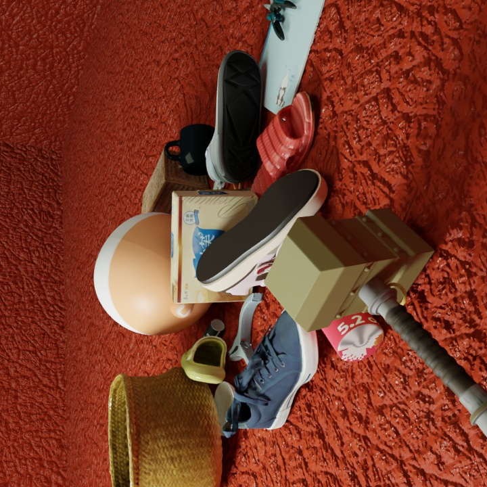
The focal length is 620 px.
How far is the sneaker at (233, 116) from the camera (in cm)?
125.1
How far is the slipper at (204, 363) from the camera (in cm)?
122.3
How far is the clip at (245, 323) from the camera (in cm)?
115.9
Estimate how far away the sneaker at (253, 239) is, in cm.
105.2
